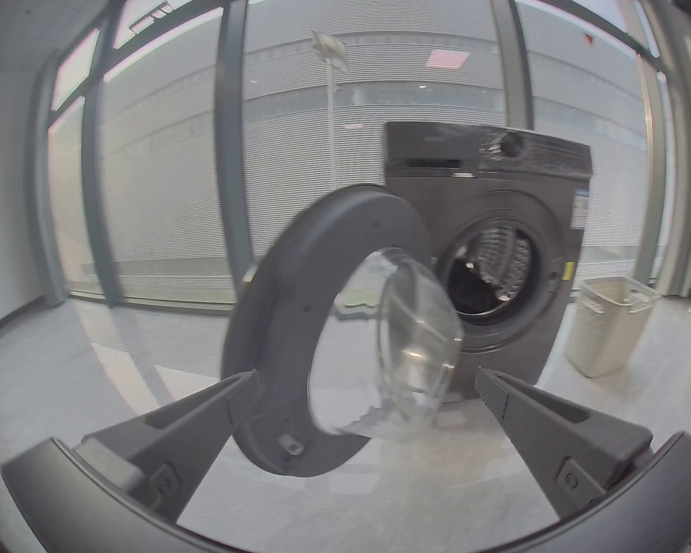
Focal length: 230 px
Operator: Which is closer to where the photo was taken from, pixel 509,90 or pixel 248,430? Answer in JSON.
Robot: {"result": "pixel 248,430"}
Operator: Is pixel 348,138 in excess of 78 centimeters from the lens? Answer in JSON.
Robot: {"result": true}
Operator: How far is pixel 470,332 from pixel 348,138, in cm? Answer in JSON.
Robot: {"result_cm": 99.3}
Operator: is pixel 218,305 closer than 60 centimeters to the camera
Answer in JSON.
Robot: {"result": false}
